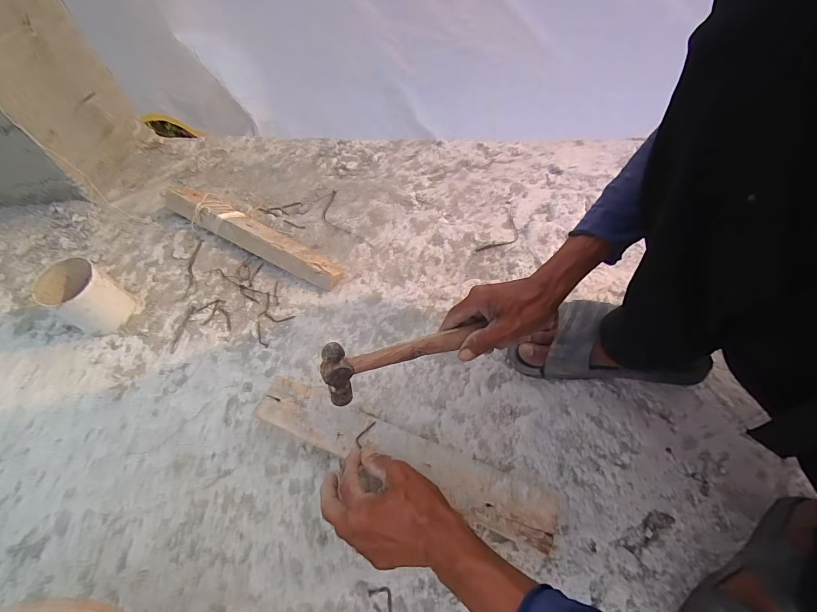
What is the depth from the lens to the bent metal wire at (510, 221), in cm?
60.8
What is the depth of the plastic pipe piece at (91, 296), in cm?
48.6
